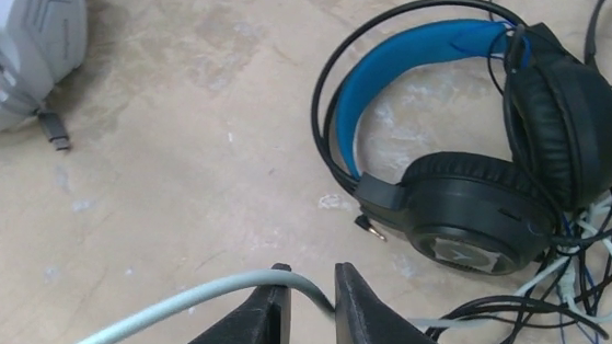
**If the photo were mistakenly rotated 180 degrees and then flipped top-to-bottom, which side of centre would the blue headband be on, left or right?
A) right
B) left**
B) left

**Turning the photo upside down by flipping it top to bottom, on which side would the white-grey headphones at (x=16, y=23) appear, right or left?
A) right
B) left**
B) left

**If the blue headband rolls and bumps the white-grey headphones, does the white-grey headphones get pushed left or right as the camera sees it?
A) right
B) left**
B) left

